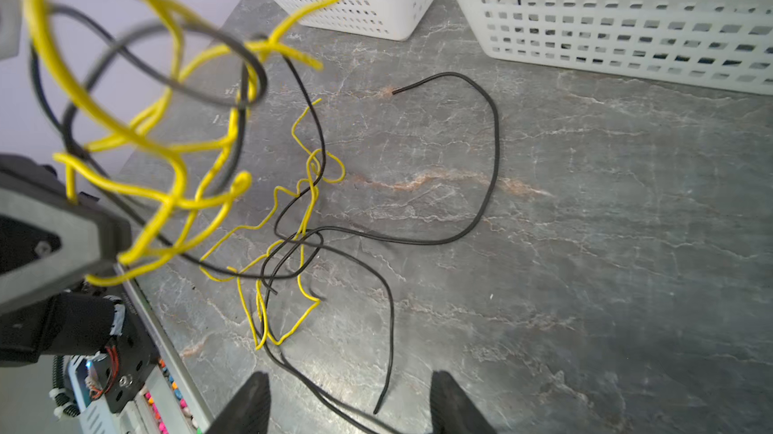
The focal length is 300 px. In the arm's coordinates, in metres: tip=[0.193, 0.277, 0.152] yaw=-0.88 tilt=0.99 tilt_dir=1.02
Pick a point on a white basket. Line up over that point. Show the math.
White basket: pixel (673, 20)
Where the gripper would land: (434, 378)
Gap right in the image ≈ 0.161 m
Gap up in the image ≈ 0.162 m
Image right, in the arm's axes = (cos(yaw), sin(yaw)) = (cos(-0.88), sin(-0.88)) = (0.637, -0.771)
Image up, in the arm's axes = (-sin(yaw), cos(yaw)) = (0.771, 0.637)
Move = gap right × image right + gap up × image up = 0.161 × (0.637, -0.771) + 0.162 × (0.771, 0.637) = (0.227, -0.021) m
Target = tip + move = (0.193, 0.277) + (0.227, -0.021) = (0.420, 0.256) m
Length of the move = √(0.227² + (-0.021)²) = 0.228 m
Lined up to begin with (within 0.02 m)? 0.228 ≥ 0.02, so no
